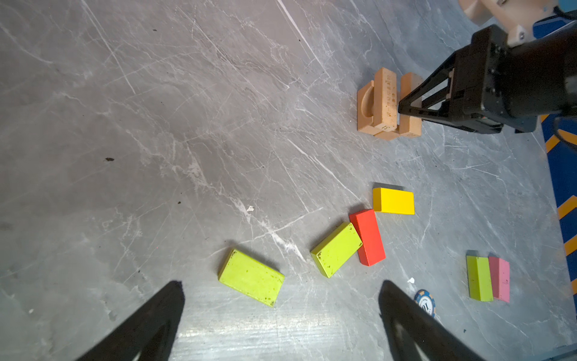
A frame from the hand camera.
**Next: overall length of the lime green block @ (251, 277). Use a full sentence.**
End to end, the lime green block @ (251, 277) spans about 6.3 cm.

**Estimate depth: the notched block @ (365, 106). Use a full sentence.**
The camera is separated from the notched block @ (365, 106) by 28.5 cm.

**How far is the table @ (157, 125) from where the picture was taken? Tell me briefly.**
The table sits 20.3 cm from the camera.

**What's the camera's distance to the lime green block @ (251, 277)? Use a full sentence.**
From the lens, the lime green block @ (251, 277) is about 19.8 cm away.

